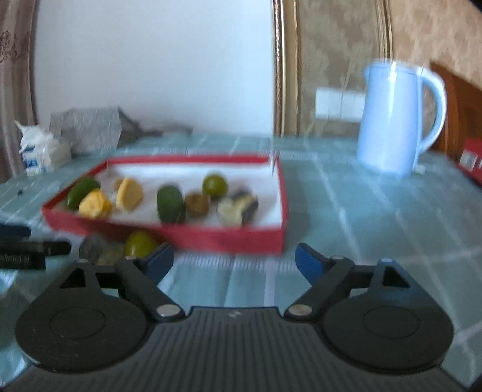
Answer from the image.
I'm trying to tell which is farther from the camera, the green-yellow fruit at pixel [139, 243] or the brown round fruit at pixel [197, 204].
the brown round fruit
whats closer to the camera the pale blue kettle at pixel [395, 118] or the red tray at pixel [228, 239]
the red tray
Do you know how wide the brown round fruit at pixel [197, 204] is?
about 28 mm
So how far is the red tray at pixel [228, 239] from the green-yellow fruit at pixel [139, 243]?
about 81 mm
